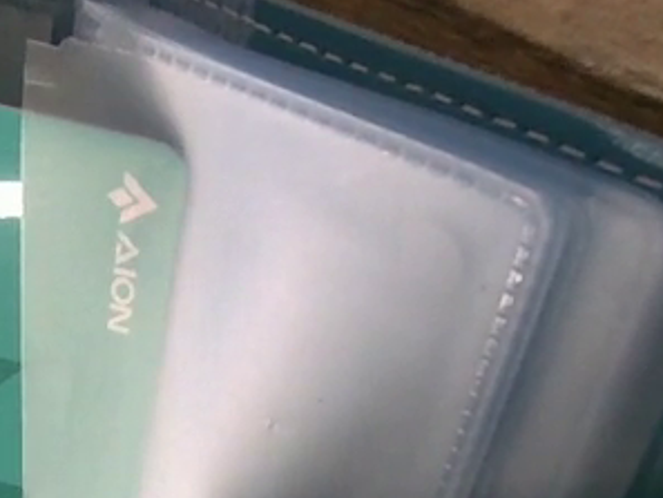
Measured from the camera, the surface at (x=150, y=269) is 9 cm away.
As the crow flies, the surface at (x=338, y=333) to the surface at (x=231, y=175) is 2 cm.
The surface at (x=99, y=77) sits 8 cm from the camera.
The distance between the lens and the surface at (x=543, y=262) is 7 cm.
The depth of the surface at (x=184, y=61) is 8 cm.
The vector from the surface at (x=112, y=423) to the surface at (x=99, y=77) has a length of 4 cm.
